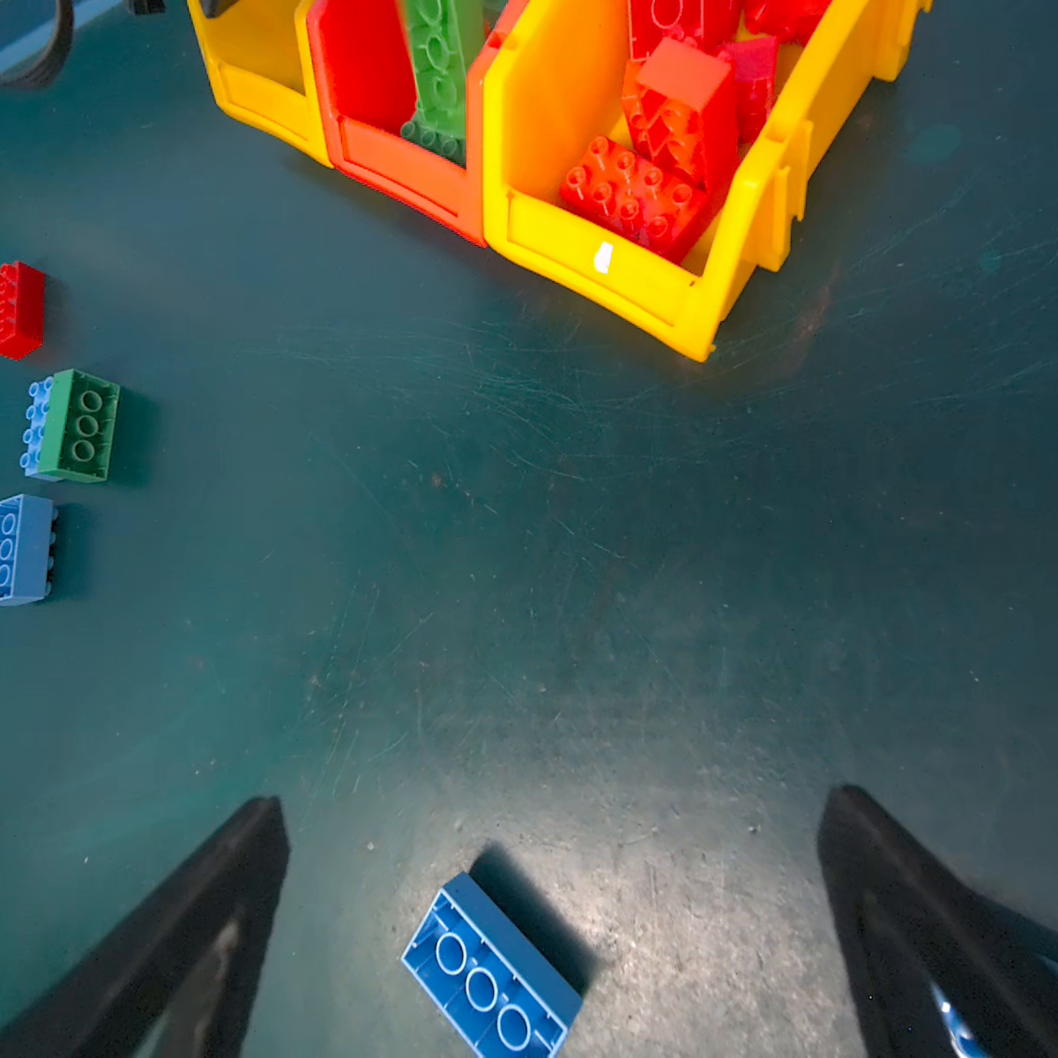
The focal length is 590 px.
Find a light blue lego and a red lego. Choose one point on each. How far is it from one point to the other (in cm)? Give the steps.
Light blue lego: at (493, 972), depth ≈ 22.3 cm
Red lego: at (13, 309), depth ≈ 44.7 cm
Offset across the image ≈ 48.1 cm
Depth offset = 44.7 - 22.3 = 22.4 cm
Distance = √(offset across the image² + depth offset²) = √(48.1² + 22.4²) = 53.1 cm
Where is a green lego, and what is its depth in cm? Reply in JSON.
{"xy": [79, 428], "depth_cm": 38.7}
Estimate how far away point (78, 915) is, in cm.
33.3
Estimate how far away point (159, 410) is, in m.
0.39
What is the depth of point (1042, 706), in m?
0.20
